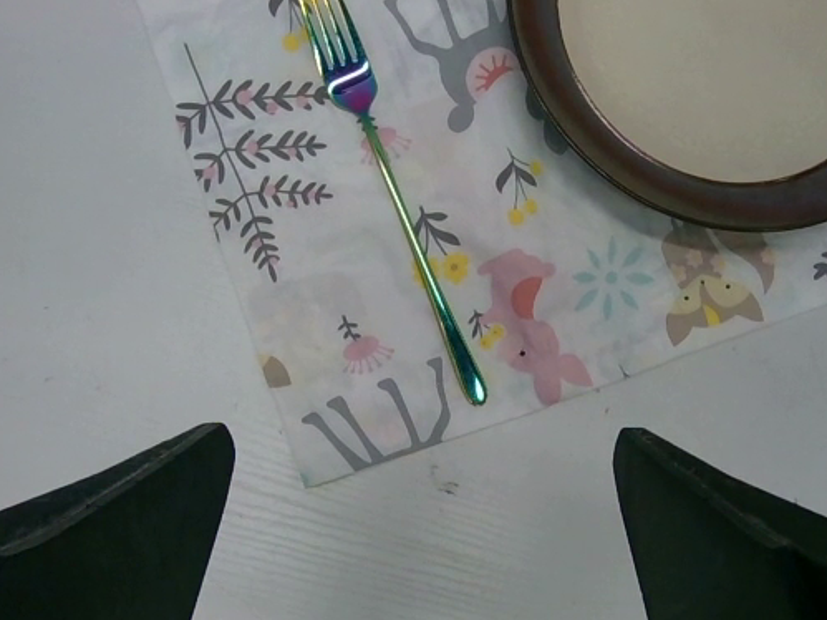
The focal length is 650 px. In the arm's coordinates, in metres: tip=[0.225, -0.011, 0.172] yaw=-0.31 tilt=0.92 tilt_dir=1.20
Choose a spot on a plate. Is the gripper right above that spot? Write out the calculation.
Plate: at (749, 93)
Going straight down, the gripper lands at: (409, 413)
Gap right in the picture ~ 0.168 m
Gap up in the picture ~ 0.159 m
Picture right, in the arm's axes = (cos(yaw), sin(yaw)) = (cos(-0.31), sin(-0.31)) = (0.952, -0.305)
Picture up, in the arm's axes = (-sin(yaw), cos(yaw)) = (0.305, 0.952)
Move = gap right * picture right + gap up * picture up = 0.168 * (0.952, -0.305) + 0.159 * (0.305, 0.952) = (0.208, 0.100) m
Target = tip + move = (0.225, -0.011) + (0.208, 0.100) = (0.433, 0.089) m
Length of the move = sqrt(0.208**2 + 0.100**2) = 0.231 m
Lined up (within 0.02 m)? 0.231 >= 0.02, so no
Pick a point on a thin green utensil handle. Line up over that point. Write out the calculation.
Thin green utensil handle: at (471, 380)
Going straight down, the gripper lands at: (409, 413)
Gap right in the picture ~ 0.029 m
Gap up in the picture ~ 0.015 m
Picture right, in the arm's axes = (cos(yaw), sin(yaw)) = (cos(-0.31), sin(-0.31)) = (0.952, -0.305)
Picture up, in the arm's axes = (-sin(yaw), cos(yaw)) = (0.305, 0.952)
Move = gap right * picture right + gap up * picture up = 0.029 * (0.952, -0.305) + 0.015 * (0.305, 0.952) = (0.032, 0.005) m
Target = tip + move = (0.225, -0.011) + (0.032, 0.005) = (0.257, -0.006) m
Length of the move = sqrt(0.032**2 + 0.005**2) = 0.032 m
Lined up to begin with (within 0.02 m)? 0.032 >= 0.02, so no
